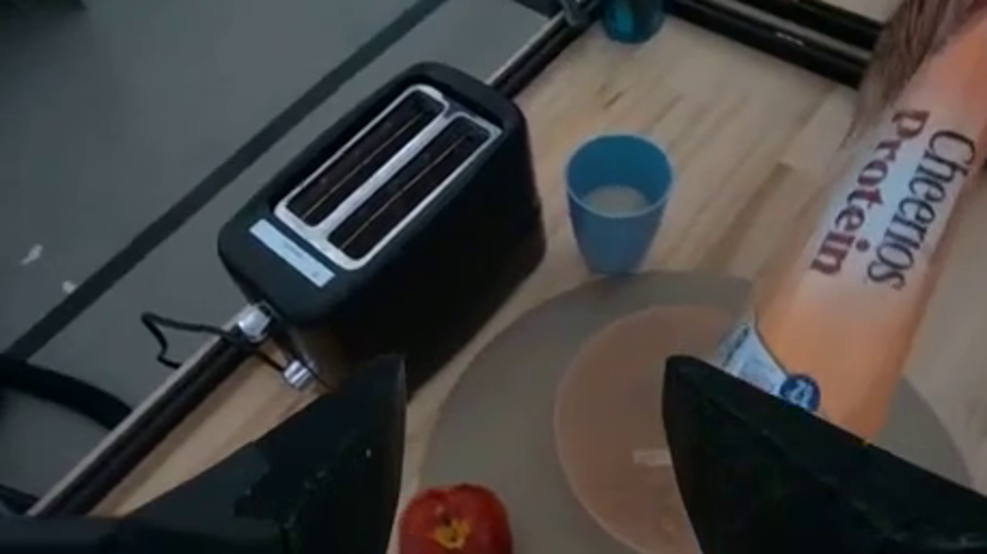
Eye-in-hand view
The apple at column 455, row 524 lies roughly 336 millimeters from the fingertips.
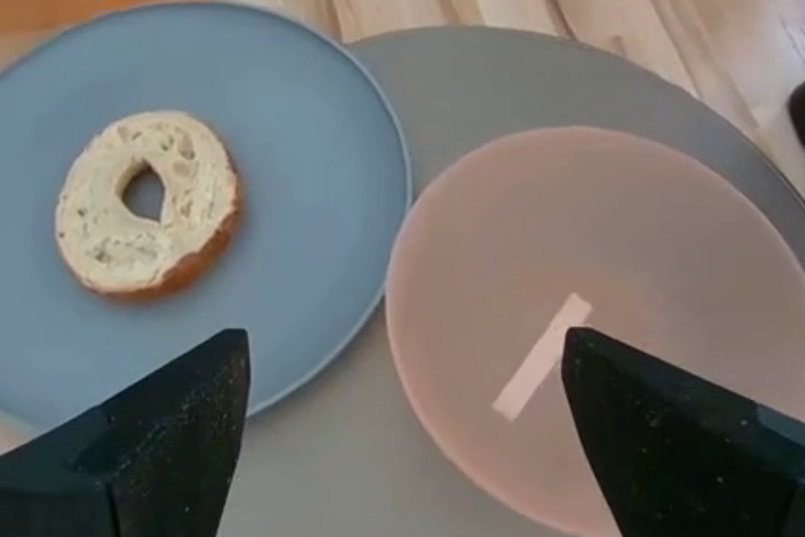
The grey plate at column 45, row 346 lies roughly 254 millimeters from the fingertips.
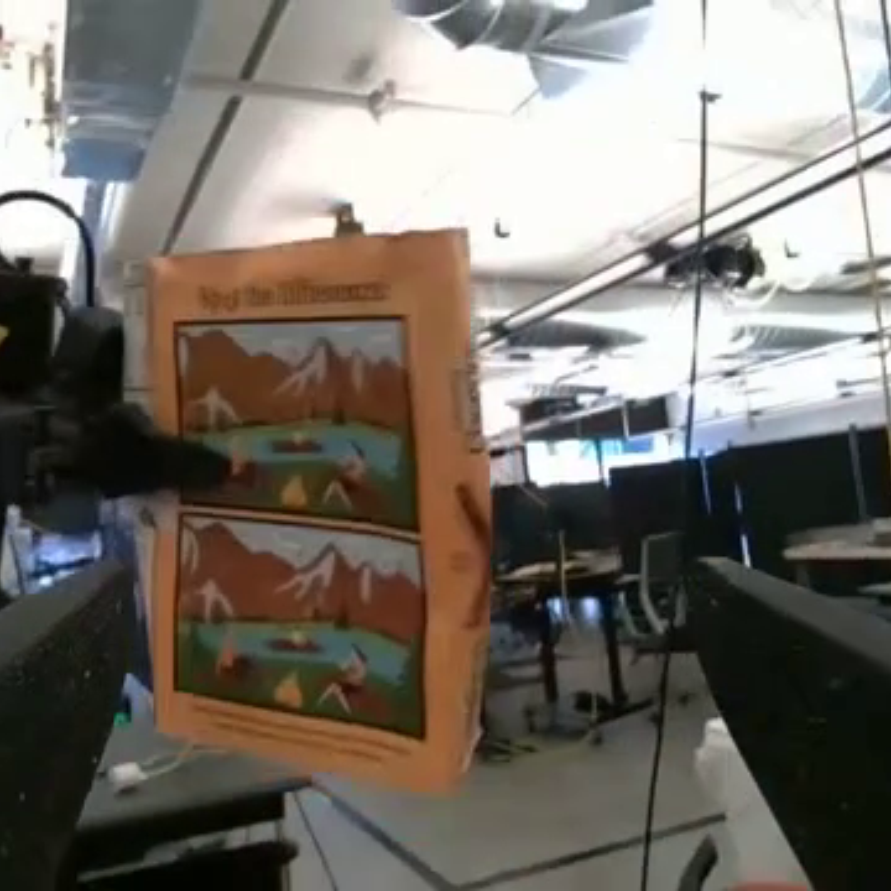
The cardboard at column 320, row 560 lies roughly 346 millimeters from the fingertips.
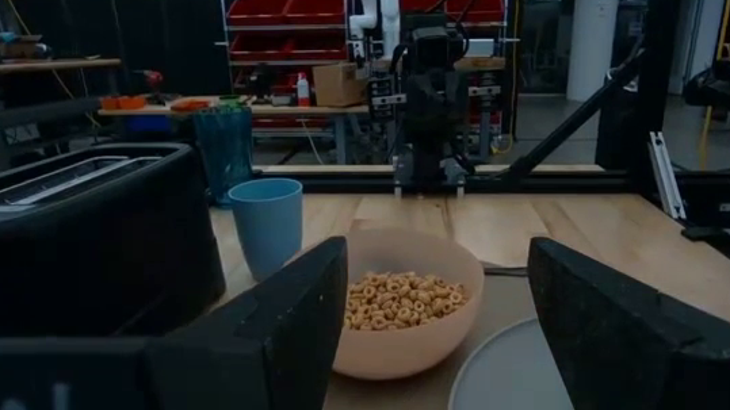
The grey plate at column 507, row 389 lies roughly 264 millimeters from the fingertips.
